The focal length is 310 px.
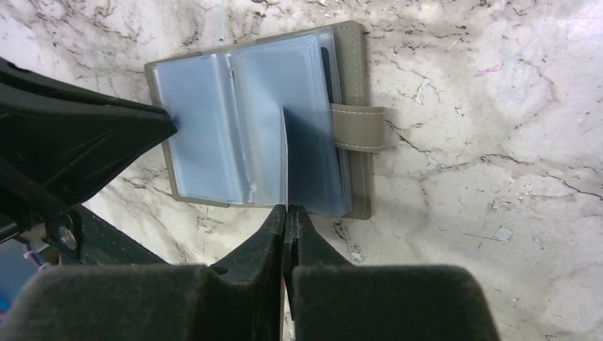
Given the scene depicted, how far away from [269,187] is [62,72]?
0.226 meters

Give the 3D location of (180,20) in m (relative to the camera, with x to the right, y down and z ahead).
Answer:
(-0.078, -0.096, 0.193)

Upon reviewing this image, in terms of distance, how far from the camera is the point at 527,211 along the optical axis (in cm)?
14.0

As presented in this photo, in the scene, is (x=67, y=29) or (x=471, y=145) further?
(x=67, y=29)

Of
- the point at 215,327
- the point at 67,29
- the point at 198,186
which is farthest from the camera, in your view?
the point at 67,29

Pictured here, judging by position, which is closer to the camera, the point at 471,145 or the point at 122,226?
the point at 471,145

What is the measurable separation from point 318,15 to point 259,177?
0.324 ft

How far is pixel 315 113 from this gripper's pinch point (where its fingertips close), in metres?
0.051

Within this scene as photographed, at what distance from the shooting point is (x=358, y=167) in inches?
6.55

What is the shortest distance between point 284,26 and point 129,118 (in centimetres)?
10.5

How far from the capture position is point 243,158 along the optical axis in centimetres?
19.8

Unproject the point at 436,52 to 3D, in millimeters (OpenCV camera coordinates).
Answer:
(59, -54, 136)

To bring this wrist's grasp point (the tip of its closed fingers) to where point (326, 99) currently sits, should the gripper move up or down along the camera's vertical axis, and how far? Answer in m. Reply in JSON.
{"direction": "up", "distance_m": 0.055}

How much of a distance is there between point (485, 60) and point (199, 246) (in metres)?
0.237

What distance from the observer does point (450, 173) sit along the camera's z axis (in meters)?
0.150

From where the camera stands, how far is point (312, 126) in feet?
0.533

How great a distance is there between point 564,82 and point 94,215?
1.295 ft

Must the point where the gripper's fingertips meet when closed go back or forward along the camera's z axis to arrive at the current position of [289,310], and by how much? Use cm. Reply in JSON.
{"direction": "back", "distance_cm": 10.0}

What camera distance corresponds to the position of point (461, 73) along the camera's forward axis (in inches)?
5.29

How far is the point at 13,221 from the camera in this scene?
154 mm

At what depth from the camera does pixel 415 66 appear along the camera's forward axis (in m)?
0.142

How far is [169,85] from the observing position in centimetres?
20.6

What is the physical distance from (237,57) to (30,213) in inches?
5.49

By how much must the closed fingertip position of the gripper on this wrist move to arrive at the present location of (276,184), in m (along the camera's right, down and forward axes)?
(-0.010, -0.011, 0.043)

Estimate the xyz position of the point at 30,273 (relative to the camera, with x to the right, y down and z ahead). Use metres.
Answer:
(-0.408, 0.150, 0.454)

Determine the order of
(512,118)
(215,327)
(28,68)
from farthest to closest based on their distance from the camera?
(28,68), (512,118), (215,327)

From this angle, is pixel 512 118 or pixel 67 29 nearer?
pixel 512 118
